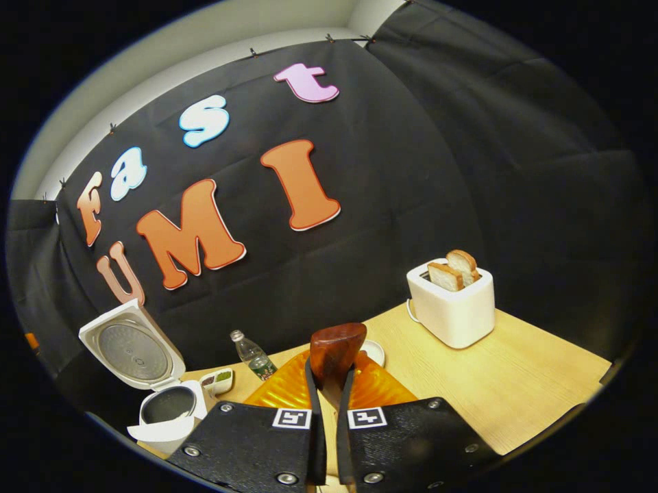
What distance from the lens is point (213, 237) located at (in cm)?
61.6

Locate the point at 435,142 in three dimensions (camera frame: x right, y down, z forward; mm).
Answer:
(392, -435, 651)

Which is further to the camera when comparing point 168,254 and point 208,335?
point 208,335

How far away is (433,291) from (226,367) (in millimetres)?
782

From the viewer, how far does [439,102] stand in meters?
0.546

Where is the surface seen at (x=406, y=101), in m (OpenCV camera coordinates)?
(0.295, -0.629, 0.621)

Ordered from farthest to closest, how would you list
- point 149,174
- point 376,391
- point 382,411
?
point 149,174 > point 376,391 > point 382,411

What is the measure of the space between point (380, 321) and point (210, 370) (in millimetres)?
692

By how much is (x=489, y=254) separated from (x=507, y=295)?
0.662ft

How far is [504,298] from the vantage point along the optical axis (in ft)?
2.058

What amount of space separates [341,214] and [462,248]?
1.561ft

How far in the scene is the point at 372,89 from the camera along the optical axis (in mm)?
608

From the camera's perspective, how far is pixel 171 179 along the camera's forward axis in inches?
22.45

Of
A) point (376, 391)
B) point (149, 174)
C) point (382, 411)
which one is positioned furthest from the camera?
point (149, 174)

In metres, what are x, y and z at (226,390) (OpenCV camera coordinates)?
(-0.316, 0.502, 0.478)

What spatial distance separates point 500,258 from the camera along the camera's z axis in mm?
612

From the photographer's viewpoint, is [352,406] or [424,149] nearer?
[352,406]

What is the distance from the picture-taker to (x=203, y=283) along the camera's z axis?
2.089ft

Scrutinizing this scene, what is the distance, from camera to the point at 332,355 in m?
0.099

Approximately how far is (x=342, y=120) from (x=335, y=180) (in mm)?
254

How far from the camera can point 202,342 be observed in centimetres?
66.7

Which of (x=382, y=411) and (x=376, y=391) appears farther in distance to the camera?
(x=376, y=391)

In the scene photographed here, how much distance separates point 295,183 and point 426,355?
62.4 cm
